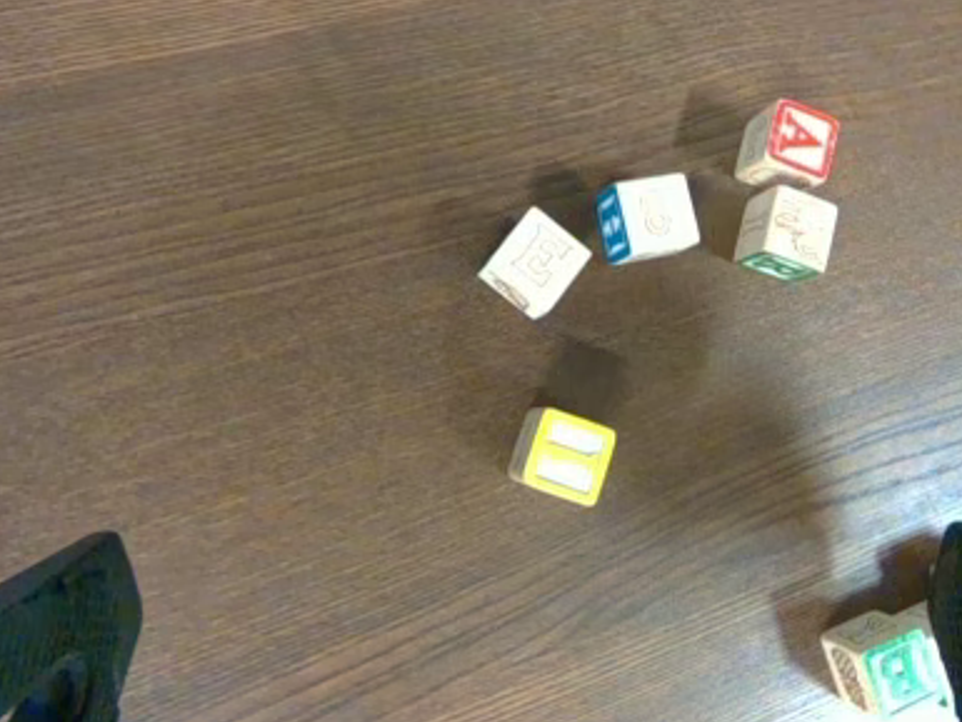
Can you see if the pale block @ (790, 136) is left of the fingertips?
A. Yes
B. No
B. No

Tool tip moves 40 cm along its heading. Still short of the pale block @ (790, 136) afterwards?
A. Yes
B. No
B. No

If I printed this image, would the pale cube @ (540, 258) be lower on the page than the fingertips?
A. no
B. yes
A. no

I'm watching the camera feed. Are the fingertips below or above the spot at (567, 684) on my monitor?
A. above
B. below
A. above

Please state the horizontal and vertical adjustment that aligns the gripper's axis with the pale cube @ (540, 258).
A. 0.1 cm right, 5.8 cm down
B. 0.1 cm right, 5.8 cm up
A. 0.1 cm right, 5.8 cm down

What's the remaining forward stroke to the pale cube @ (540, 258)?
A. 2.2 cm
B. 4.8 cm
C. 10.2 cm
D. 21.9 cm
D. 21.9 cm

